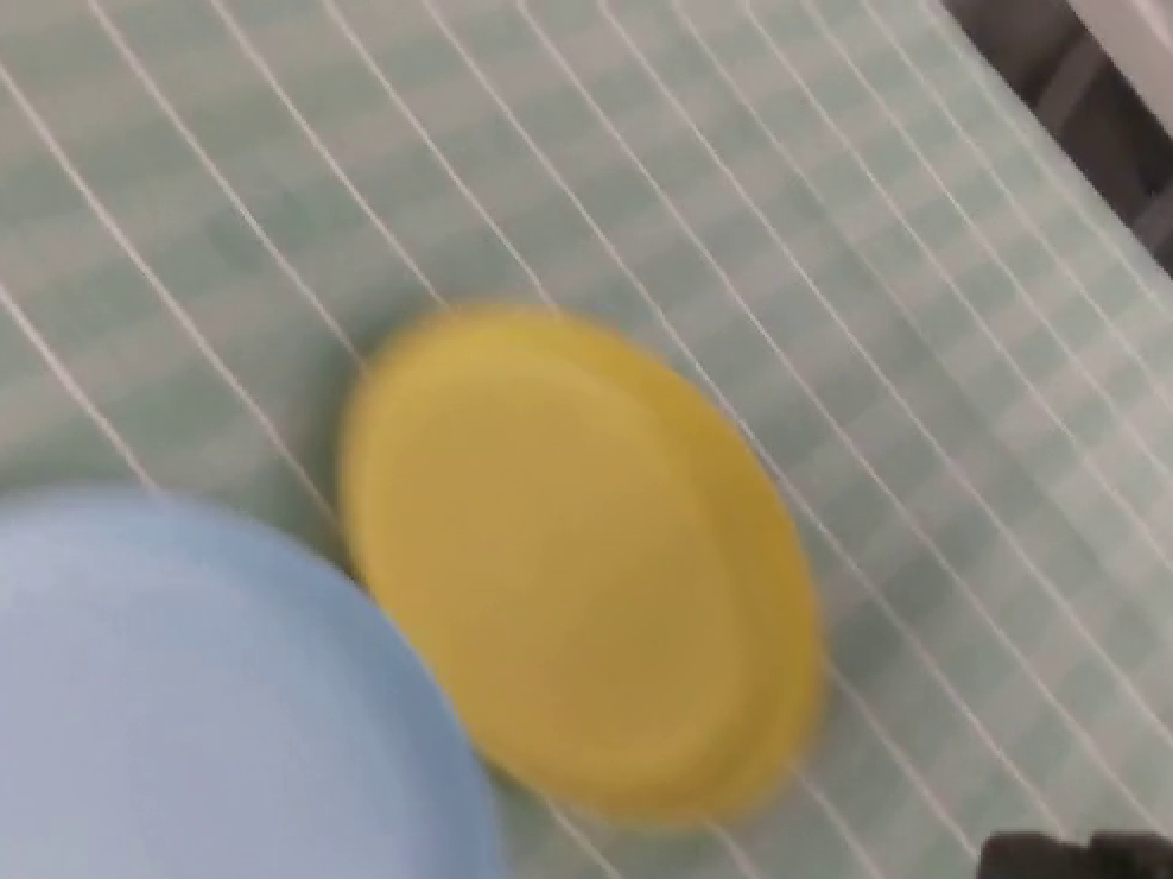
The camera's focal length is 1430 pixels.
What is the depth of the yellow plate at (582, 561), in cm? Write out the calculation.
True span ≈ 19.9 cm
Opposite edges: (420, 320), (757, 803)
Span in the image = √((757 − 420)² + (803 − 320)²) = 589 px
Depth = focal length × true span ÷ span in the image = 1430 × 19.9 ÷ 589 = 48.3 cm
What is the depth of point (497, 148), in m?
0.56
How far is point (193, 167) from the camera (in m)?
0.49
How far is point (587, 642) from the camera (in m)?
0.47
